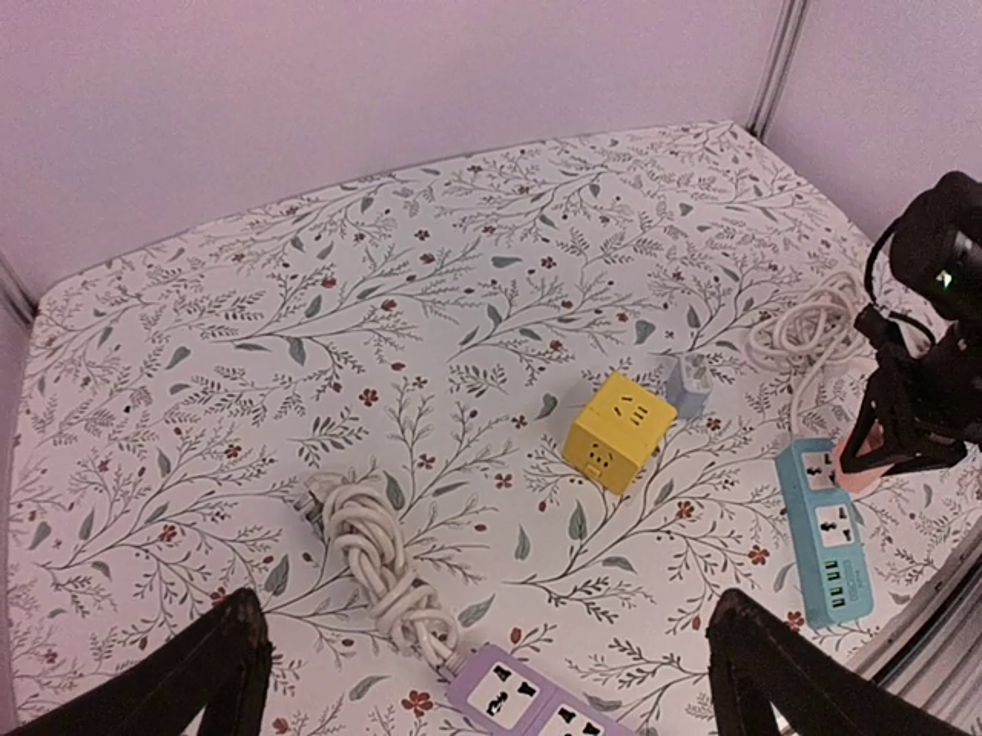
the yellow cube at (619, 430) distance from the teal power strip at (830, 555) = 203 mm
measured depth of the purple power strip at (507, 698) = 276 mm
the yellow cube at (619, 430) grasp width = 57 mm
